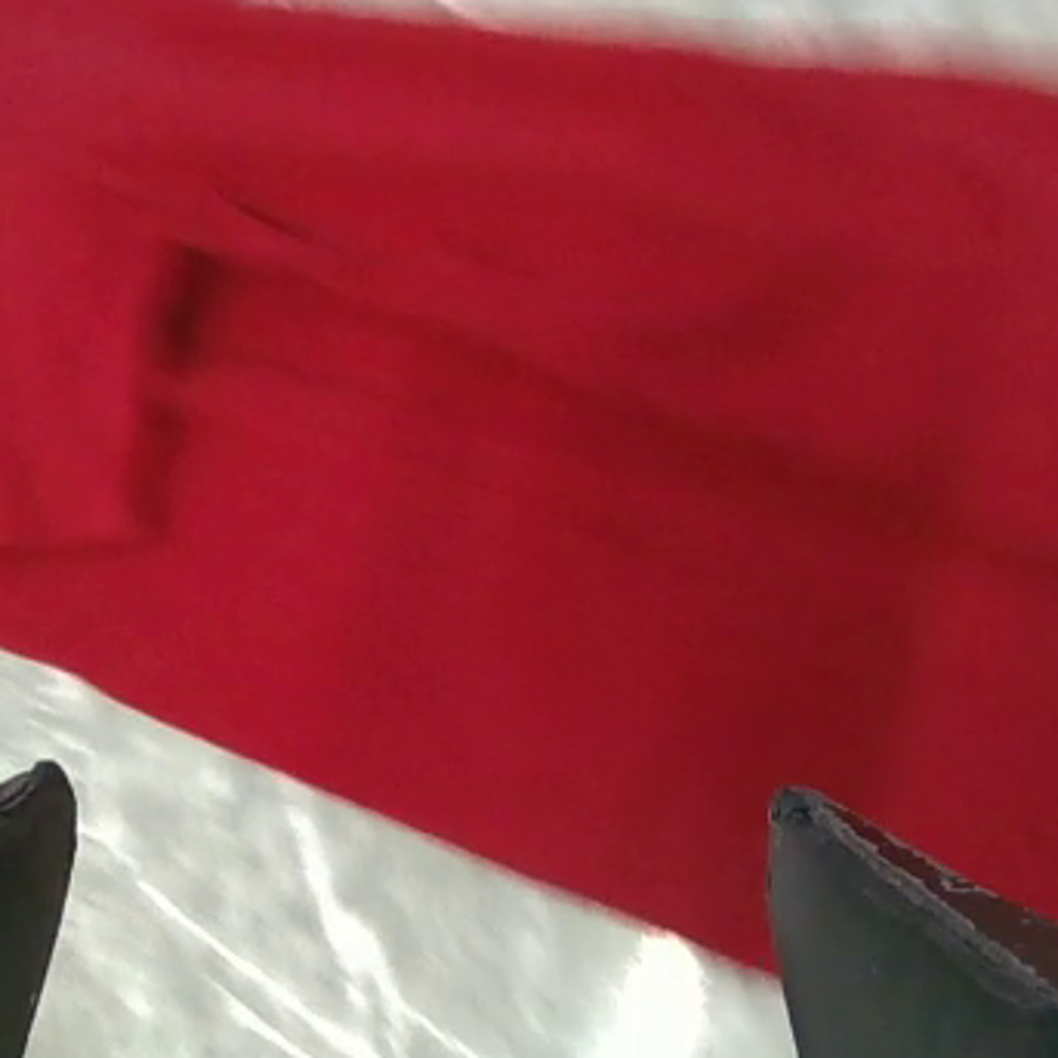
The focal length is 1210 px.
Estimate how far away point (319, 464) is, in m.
0.380
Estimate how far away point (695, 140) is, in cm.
34.6
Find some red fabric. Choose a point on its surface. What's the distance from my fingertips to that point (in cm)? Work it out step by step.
Where the fingertips would meet: pixel (416, 811), depth ~ 14.9 cm
Red fabric: pixel (569, 445), depth ~ 34.9 cm
Ahead = object depth - fingertip depth = 34.9 - 14.9 = 20.0 cm
Right of the fingertips ~ 3.6 cm
Down from the fingertips ~ -8.2 cm
Distance = sqrt(ahead**2 + right**2 + down**2) = sqrt(20.0**2 + 3.6**2 + (-8.2)**2) = 21.9 cm
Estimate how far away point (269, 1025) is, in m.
0.368
